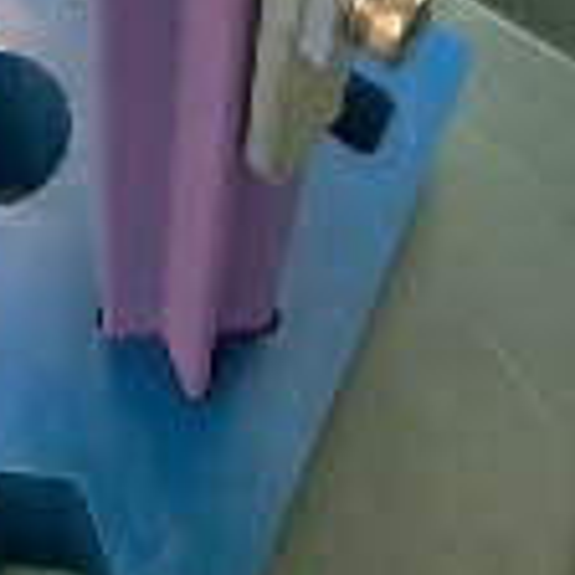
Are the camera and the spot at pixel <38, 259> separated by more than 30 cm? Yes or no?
no

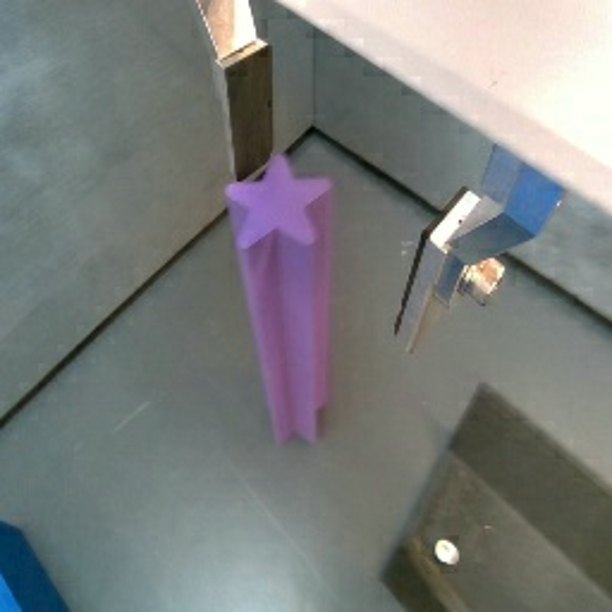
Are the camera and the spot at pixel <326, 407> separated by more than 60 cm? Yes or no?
no

